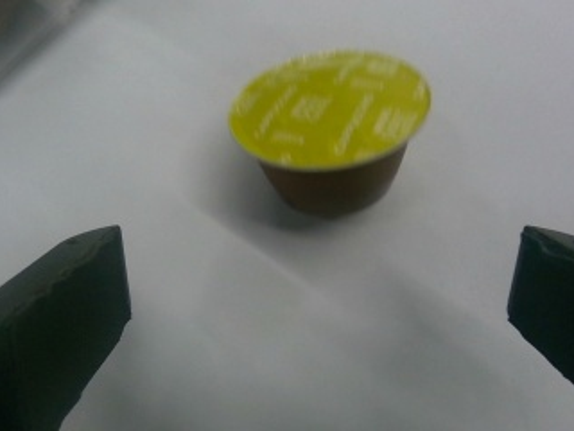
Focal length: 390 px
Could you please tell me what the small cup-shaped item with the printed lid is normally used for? It looks like a coffee-machine pod, which is normally used to brew a single drink.
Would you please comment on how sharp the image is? The image is rather soft and blurry, so the print on the lid is hard to read.
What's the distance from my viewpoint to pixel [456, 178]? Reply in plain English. The camera is separated from pixel [456, 178] by 13.8 centimeters.
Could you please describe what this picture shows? A small brown capsule with a yellow-green printed lid sits on a plain white surface, with dark gripper fingers visible at the left and right edges.
